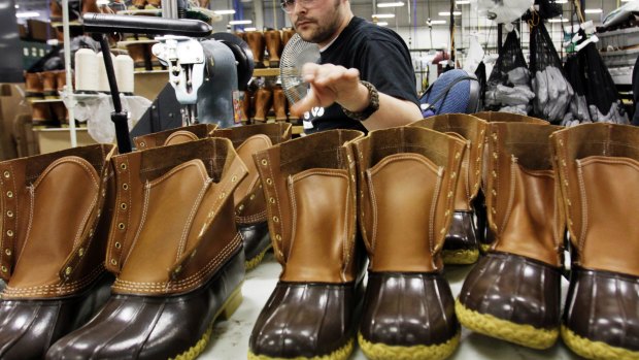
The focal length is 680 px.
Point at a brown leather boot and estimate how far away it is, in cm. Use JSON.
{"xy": [519, 242], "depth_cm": 85.8}
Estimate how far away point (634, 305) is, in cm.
74.7
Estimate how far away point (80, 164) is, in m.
0.892
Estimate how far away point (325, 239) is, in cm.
86.7
